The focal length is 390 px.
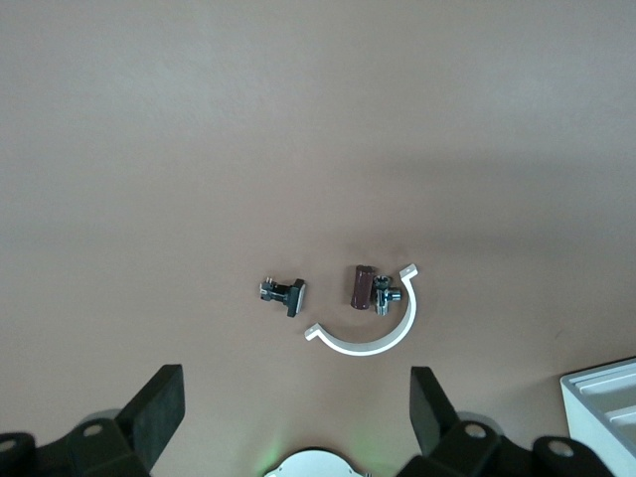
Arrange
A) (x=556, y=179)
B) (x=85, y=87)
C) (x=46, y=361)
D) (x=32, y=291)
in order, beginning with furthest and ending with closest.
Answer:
(x=46, y=361) → (x=32, y=291) → (x=556, y=179) → (x=85, y=87)

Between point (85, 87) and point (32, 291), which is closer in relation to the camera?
point (85, 87)

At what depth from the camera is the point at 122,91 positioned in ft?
1.65

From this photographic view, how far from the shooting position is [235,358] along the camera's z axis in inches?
24.70

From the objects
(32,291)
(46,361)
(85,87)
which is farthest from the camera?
(46,361)

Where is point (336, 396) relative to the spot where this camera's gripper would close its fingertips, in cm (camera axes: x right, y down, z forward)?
(3.6, 19.6, 48.4)

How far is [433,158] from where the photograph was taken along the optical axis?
527mm

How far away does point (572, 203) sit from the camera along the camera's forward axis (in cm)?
54.5

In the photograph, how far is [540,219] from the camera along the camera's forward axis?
0.55 m

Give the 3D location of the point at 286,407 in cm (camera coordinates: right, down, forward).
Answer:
(-5.9, 28.2, 65.6)

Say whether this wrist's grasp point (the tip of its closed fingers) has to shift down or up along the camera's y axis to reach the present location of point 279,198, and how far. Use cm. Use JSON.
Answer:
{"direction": "up", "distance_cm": 12.5}

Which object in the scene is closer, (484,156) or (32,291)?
(484,156)

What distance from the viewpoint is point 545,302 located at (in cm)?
59.4

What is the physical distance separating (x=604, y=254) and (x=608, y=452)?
0.28m

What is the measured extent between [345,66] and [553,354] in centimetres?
55.1

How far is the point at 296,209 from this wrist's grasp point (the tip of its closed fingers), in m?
0.40

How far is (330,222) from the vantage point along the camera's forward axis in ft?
1.83

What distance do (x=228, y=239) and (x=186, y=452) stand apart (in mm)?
414

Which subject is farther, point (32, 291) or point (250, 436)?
point (250, 436)

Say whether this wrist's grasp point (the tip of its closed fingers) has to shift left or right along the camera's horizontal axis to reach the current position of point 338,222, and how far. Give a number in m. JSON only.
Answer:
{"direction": "right", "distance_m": 0.035}

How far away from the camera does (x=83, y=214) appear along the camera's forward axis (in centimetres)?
55.5

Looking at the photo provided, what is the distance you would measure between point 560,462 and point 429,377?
0.05 metres

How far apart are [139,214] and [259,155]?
19.7cm

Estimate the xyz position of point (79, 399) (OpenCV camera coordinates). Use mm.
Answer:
(-413, 270, 654)

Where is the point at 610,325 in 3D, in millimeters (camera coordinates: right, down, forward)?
(459, 131, 605)

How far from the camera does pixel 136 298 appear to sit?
23.45 inches

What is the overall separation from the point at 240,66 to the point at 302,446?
623 millimetres
